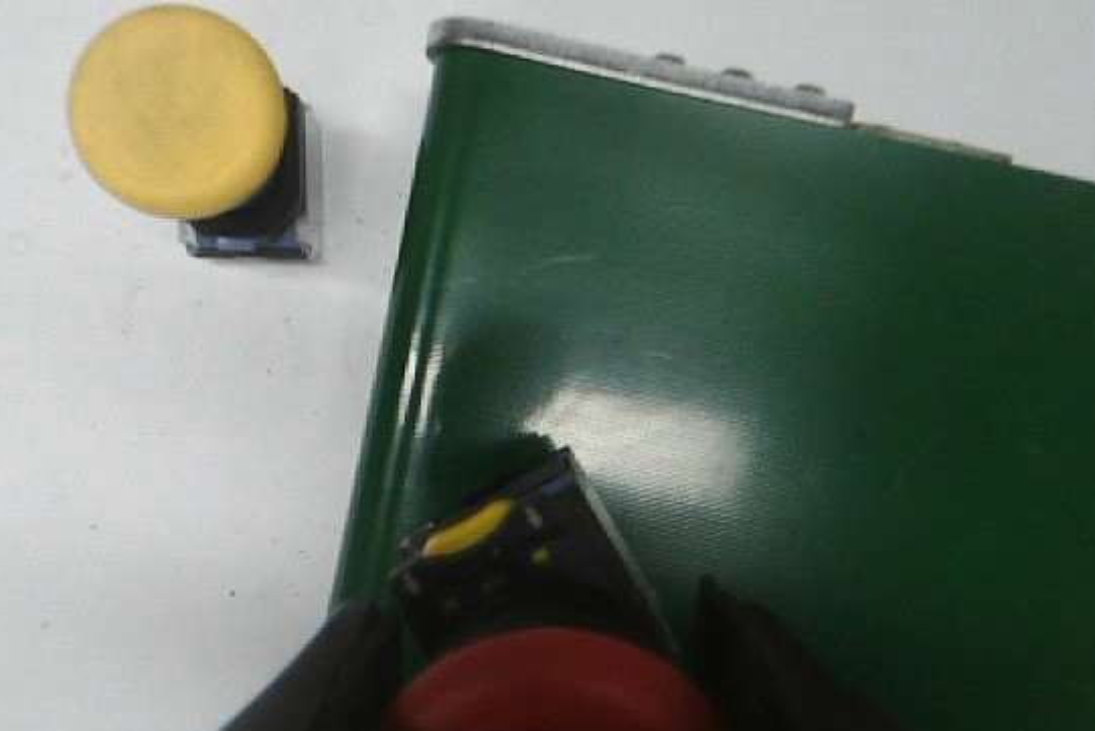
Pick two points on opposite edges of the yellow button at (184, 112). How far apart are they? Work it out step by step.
True span ≈ 3.8 cm
Opposite edges: (69, 112), (286, 112)
Apparent span = 286 - 69 = 217 px
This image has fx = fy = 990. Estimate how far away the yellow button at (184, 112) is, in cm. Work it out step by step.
Distance = focal length · true span / apparent span = 990 · 3.8 / 217 = 17.3 cm
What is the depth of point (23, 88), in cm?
24.6
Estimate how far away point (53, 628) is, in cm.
25.1
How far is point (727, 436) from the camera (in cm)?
19.1
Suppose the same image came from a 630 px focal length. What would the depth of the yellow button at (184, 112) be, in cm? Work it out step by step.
Distance = focal length · true span / apparent span = 630 · 3.8 / 217 = 11.0 cm
